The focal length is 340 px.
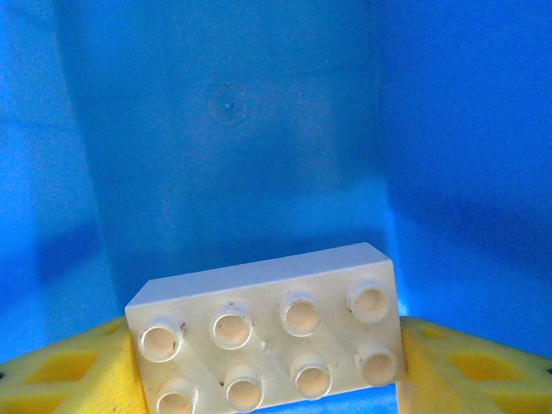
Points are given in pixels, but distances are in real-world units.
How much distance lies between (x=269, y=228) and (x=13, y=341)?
94mm

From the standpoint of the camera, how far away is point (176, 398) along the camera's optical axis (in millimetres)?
78

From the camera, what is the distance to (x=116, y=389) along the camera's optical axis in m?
0.068

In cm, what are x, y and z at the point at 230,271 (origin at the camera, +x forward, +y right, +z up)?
(9.1, -1.1, -1.7)

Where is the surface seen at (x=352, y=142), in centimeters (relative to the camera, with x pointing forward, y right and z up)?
(14.2, 3.4, 2.7)

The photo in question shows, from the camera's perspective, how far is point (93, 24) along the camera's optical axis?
130 mm

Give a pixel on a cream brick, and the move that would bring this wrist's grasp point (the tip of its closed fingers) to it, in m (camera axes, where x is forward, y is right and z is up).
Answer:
(267, 332), offset (-0.014, -0.002, 0.006)

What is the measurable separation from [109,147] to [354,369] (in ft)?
0.403

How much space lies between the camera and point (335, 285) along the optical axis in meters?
0.078

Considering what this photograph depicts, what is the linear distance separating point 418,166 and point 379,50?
52 mm

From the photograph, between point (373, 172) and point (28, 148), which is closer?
point (28, 148)

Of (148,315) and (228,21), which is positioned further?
(228,21)

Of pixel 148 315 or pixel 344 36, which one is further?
pixel 344 36

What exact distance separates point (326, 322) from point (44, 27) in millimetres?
140

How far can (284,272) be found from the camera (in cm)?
8.3

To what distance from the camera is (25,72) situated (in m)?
0.111

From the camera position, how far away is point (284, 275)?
0.264 feet

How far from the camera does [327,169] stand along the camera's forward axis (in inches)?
5.64
